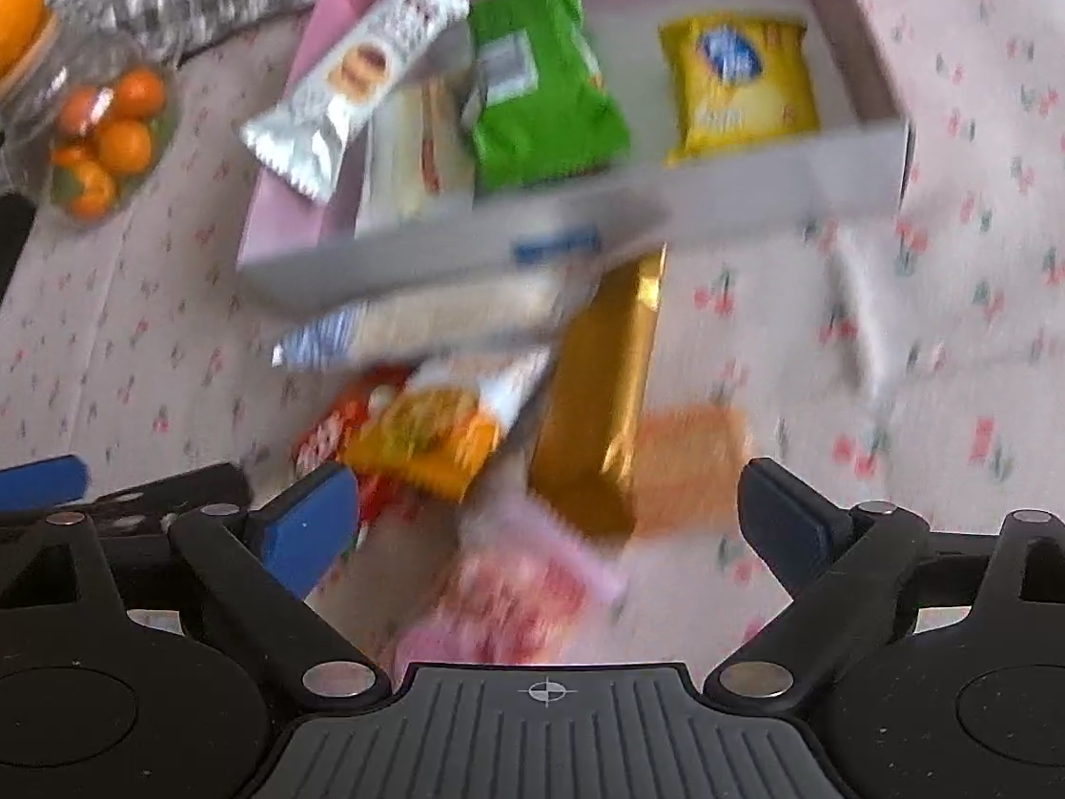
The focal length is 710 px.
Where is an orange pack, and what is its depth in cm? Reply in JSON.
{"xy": [432, 433], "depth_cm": 20.8}
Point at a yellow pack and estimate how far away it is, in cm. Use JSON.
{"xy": [739, 80], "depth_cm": 25.1}
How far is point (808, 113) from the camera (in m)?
0.241
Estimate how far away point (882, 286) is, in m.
0.219
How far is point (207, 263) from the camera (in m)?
0.350
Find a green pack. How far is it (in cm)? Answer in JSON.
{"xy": [539, 87], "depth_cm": 25.3}
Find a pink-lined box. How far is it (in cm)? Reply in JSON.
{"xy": [827, 10], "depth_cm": 26.6}
